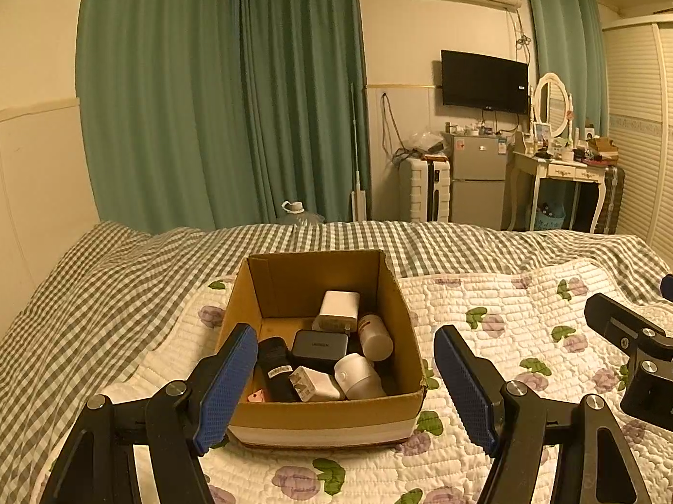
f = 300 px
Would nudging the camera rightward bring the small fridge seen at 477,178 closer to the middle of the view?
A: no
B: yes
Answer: B: yes
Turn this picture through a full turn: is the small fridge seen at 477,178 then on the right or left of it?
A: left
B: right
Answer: B: right
